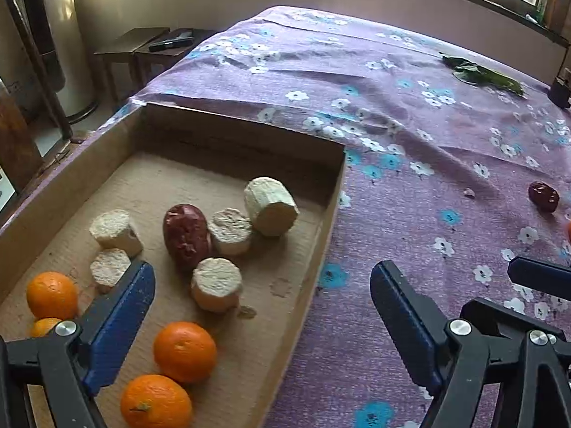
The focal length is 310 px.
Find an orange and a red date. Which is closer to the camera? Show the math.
Orange: pixel (154, 406), depth ≈ 10.5 cm
Red date: pixel (185, 228), depth ≈ 18.7 cm
Comparison: 10.5 < 18.7
Answer: orange
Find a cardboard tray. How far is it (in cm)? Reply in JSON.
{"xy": [163, 156], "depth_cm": 28.0}
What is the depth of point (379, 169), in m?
0.278
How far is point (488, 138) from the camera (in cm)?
32.1
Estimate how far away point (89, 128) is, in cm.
161.2
